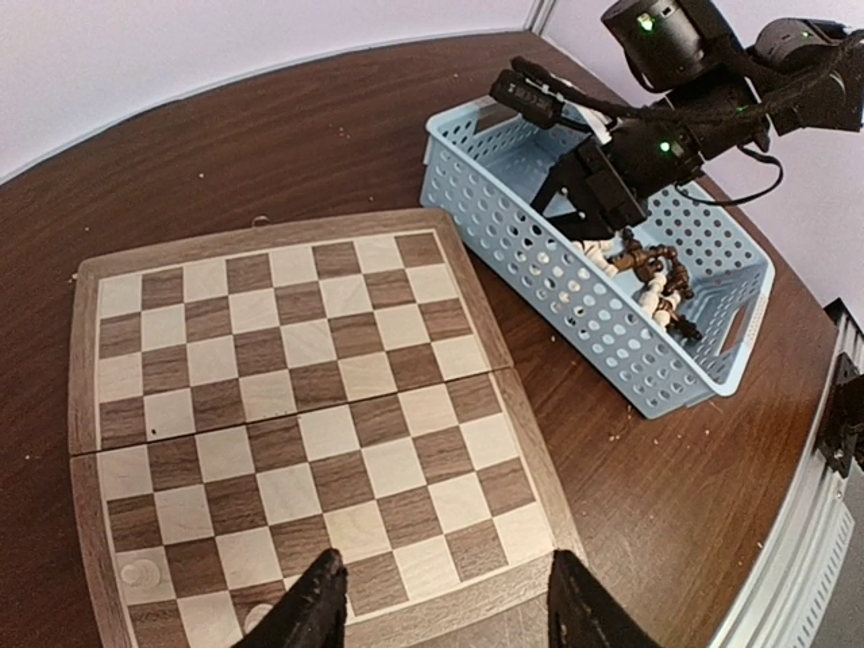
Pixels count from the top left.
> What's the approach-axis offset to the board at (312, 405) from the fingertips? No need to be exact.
151 mm
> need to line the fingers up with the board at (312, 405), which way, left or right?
Left
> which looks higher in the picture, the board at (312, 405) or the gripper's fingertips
The board at (312, 405)
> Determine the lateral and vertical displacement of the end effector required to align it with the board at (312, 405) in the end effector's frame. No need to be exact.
Left by 79 mm and down by 54 mm
